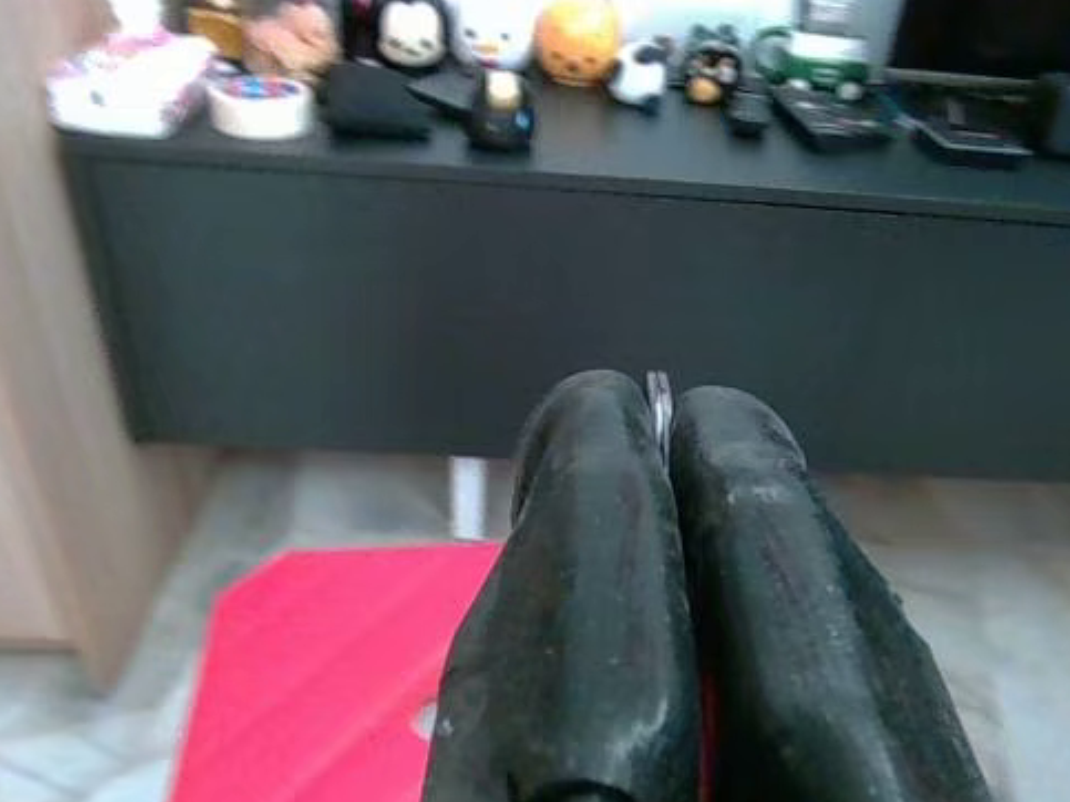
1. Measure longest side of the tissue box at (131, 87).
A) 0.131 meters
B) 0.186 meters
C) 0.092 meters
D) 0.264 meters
A
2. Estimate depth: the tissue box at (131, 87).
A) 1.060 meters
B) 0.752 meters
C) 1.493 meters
B
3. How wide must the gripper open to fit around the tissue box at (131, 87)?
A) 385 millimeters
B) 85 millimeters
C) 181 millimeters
B
